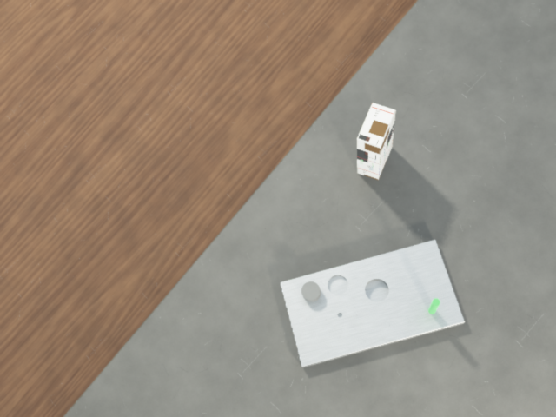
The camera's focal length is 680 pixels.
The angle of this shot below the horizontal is 69°.
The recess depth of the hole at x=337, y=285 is 0.4 cm.
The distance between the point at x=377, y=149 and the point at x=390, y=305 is 17.5 cm.
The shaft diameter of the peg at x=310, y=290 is 2.1 cm.
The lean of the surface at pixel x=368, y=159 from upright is 0°.
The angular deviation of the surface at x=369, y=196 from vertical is 90°.
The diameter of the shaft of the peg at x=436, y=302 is 0.8 cm.
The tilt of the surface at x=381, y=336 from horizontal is 0°.
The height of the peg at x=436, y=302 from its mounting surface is 4.7 cm.
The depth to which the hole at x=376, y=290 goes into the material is 0.9 cm.
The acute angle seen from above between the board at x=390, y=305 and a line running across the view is 14°.
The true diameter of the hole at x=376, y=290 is 2.7 cm.
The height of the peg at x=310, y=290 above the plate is 1.1 cm.
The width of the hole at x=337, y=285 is 2.3 cm.
